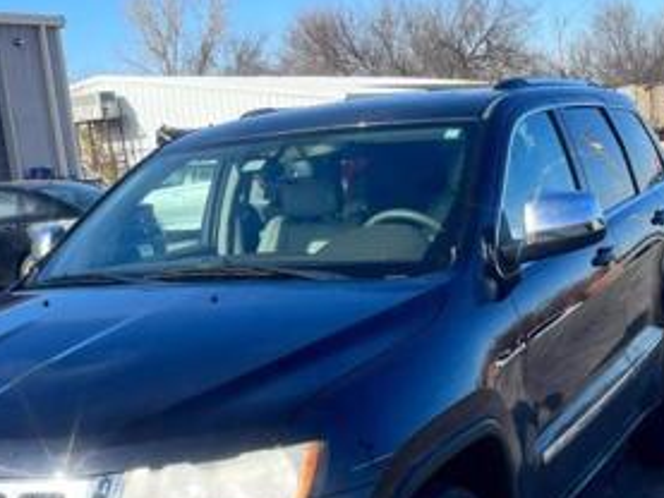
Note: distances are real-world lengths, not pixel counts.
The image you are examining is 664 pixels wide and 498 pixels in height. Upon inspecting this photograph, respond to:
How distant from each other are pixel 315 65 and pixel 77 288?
68482 mm

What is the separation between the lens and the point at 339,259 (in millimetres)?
3605

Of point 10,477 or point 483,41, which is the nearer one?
point 10,477

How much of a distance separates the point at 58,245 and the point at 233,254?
0.83 m

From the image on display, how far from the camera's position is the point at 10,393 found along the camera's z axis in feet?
8.91

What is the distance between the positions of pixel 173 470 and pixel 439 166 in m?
1.69

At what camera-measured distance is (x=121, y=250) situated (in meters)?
4.17

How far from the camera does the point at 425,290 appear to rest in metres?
3.21

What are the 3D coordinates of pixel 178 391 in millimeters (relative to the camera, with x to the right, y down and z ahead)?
(-335, 312, 2615)

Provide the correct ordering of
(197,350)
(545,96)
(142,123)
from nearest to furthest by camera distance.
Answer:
1. (197,350)
2. (545,96)
3. (142,123)

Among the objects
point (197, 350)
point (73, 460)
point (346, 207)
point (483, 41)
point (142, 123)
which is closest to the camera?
point (73, 460)

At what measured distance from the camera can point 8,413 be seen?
2.61m

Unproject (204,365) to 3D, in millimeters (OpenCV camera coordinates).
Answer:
(-293, 268, 2767)

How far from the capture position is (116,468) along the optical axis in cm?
241

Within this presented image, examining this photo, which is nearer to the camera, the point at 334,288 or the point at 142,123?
the point at 334,288

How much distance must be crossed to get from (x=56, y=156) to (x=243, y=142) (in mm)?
21695

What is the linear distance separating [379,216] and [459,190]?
0.26 m

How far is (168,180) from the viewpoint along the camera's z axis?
4.44 m

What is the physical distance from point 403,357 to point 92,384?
73 centimetres

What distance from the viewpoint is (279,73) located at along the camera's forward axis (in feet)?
236

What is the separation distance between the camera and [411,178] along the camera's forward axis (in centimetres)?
381

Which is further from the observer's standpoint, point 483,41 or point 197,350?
point 483,41

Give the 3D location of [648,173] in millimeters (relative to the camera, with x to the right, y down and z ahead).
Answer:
(1466, -346, 5612)
